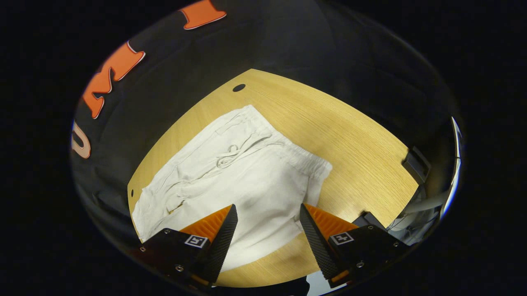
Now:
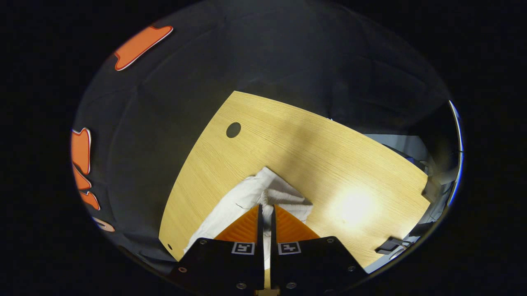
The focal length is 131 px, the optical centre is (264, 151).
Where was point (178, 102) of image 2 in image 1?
[208, 60]
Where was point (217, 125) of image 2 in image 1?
[228, 86]
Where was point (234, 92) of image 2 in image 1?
[250, 69]
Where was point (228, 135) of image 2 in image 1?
[233, 90]
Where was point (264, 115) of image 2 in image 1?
[264, 81]
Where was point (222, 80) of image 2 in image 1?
[245, 57]
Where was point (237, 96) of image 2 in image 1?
[253, 71]
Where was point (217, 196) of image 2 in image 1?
[203, 128]
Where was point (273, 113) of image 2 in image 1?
[272, 81]
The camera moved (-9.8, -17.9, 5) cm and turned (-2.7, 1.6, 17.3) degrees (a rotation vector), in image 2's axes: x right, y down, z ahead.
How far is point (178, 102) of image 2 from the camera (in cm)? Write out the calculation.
In image 1: (208, 60)
Lens distortion: too large to triangulate
Depth by eye ≈ 28.1 cm
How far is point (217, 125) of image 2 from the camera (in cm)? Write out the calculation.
In image 1: (228, 86)
Lens distortion: too large to triangulate
Depth by eye ≈ 41.9 cm
